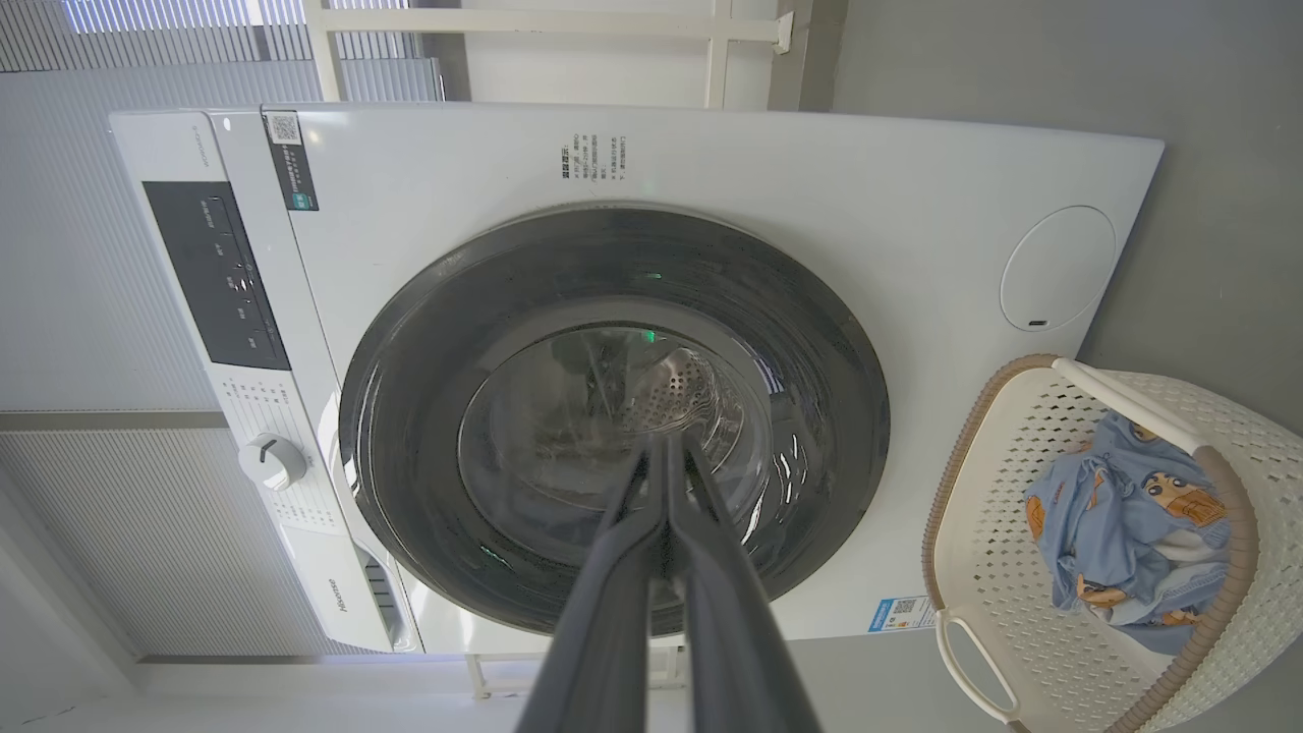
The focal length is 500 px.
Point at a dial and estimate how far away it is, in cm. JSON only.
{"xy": [273, 464], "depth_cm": 44.4}
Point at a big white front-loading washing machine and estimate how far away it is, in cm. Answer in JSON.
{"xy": [495, 286], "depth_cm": 34.4}
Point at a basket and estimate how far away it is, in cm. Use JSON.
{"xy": [1087, 683], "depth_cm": 39.7}
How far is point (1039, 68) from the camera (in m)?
0.49
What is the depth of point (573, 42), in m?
1.00
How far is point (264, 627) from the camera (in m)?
1.78
